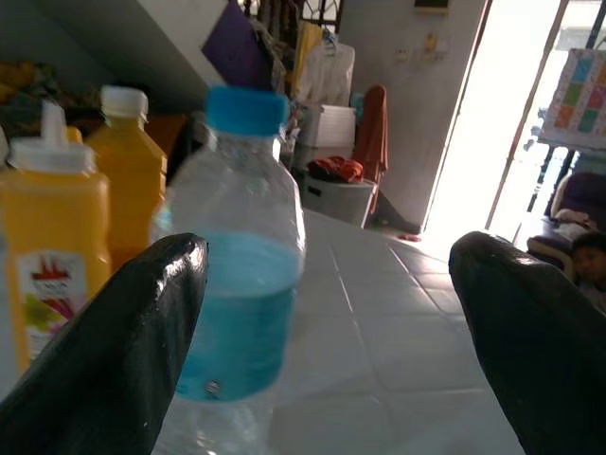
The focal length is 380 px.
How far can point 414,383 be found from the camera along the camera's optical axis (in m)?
0.343

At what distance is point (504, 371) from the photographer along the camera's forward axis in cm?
7.8

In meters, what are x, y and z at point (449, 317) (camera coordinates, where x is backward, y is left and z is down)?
(-0.468, -0.181, 0.115)

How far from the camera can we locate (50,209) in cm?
21.0

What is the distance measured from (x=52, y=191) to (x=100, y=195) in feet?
0.081

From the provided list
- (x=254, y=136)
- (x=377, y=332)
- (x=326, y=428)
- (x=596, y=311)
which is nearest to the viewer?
(x=596, y=311)

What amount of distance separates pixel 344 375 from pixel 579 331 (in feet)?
0.988

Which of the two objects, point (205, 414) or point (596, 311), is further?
point (205, 414)

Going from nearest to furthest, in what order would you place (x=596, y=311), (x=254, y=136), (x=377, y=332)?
(x=596, y=311), (x=254, y=136), (x=377, y=332)

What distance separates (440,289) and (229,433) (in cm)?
42.6

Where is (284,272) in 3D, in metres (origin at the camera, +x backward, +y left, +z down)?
(-0.165, 0.008, 0.021)

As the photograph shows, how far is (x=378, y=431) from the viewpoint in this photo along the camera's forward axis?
0.285m

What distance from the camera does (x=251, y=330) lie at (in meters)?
0.160

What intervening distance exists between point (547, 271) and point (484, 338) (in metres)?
0.020

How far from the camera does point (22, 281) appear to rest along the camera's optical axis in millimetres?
216

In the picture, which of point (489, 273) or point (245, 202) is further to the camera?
point (245, 202)

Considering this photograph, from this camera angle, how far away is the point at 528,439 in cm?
7.2

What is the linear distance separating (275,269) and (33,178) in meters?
0.149

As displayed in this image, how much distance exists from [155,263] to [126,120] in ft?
0.838

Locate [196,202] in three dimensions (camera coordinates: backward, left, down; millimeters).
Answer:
(-158, 44, -9)

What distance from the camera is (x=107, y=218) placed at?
0.781 ft

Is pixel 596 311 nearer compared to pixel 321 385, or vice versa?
pixel 596 311

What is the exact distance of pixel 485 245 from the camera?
0.090 m
